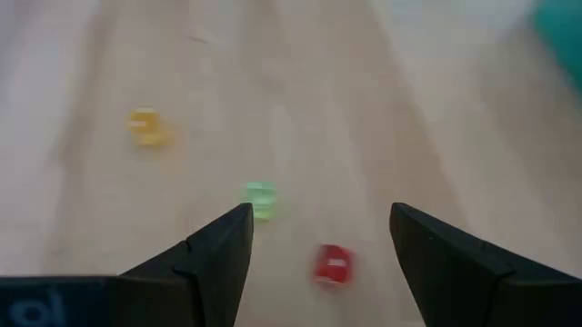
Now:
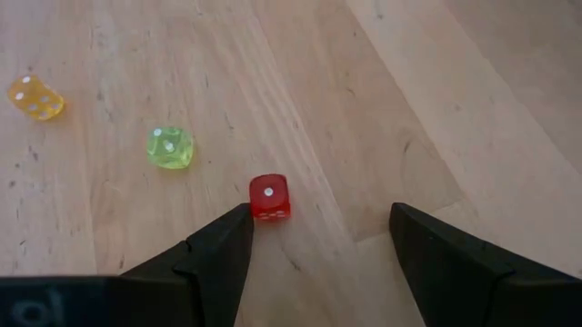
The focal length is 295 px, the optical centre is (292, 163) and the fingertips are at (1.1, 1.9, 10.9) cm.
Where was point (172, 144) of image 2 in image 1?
[261, 197]
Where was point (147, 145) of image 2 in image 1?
[242, 193]
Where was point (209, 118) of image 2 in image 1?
[290, 176]
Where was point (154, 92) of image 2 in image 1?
[245, 141]
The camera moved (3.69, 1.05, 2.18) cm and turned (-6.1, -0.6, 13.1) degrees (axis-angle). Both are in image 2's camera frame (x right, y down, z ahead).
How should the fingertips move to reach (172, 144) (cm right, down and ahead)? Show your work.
Same point in image 1: (261, 197)
Lens distortion: small
With the camera's turn undone = (261, 197) rotated by (6.1, 0.6, -13.1) degrees = (269, 171)
Parallax in x = 269 - 172 = 97 px
Pixels from centre = 269 - 292 = -23 px
Depth = (focal length * move right - pixels from centre * move ahead) / parallax = (295 * 3.69 - (-23) * 2.18) / 97 = (1088.55 - (-50.14)) / 97 = 1138.69 / 97 = 11.7 cm
Right of the camera = (x - centre x) * depth / focal length = (172 - 292) * 11.7 / 295 = -4.8 cm
Down from the camera = (y - centre y) * depth / focal length = (144 - 163) * 11.7 / 295 = -0.8 cm
From the fingertips = (right, down, depth) - fingertips = (-4.8, -0.8, 11.7) - (1.1, 1.9, 10.9) = (-5.9, -2.7, 0.8) cm
If I closed now, would that point be between the fingertips? no
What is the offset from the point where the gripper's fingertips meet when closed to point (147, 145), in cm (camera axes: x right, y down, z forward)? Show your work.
Same point in image 1: (242, 193)
Lens distortion: small
With the camera's turn undone = (242, 193) rotated by (6.1, 0.6, -13.1) degrees = (250, 172)
Parallax in x = 250 - 147 = 103 px
Pixels from centre = 250 - 292 = -42 px
Depth = (focal length * move right - pixels from centre * move ahead) / parallax = (295 * 3.69 - (-42) * 2.18) / 103 = (1088.55 - (-91.56)) / 103 = 1180.11 / 103 = 11.5 cm
Right of the camera = (x - centre x) * depth / focal length = (147 - 292) * 11.5 / 295 = -5.7 cm
Down from the camera = (y - centre y) * depth / focal length = (145 - 163) * 11.5 / 295 = -0.7 cm
From the fingertips = (right, down, depth) - fingertips = (-5.7, -0.7, 11.5) - (1.1, 1.9, 10.9) = (-6.8, -2.6, 0.6) cm
If I closed now, would that point be between the fingertips? no
